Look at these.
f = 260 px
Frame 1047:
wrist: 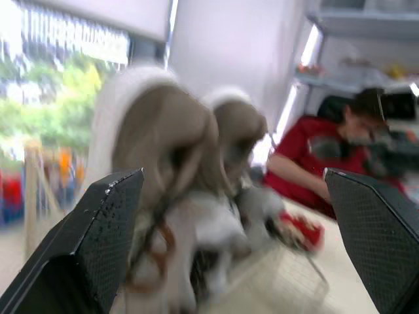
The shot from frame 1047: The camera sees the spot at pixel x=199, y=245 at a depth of 18.3 centimeters.
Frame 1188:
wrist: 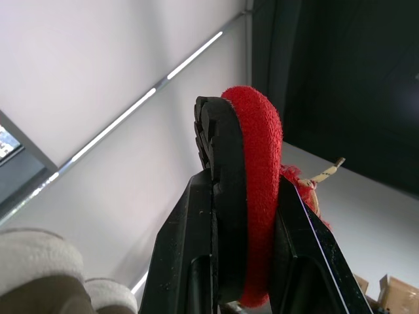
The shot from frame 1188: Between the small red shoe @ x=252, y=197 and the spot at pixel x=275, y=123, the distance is 2.2 centimeters.
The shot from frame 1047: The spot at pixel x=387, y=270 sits 6.6 centimeters from the camera.
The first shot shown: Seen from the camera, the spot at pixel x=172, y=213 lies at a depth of 20.6 centimeters.
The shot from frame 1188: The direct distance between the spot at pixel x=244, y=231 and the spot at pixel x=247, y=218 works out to 0.4 centimeters.
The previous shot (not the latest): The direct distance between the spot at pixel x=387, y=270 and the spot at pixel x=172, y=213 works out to 16.1 centimeters.
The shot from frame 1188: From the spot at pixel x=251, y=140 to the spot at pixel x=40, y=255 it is 18.0 centimeters.
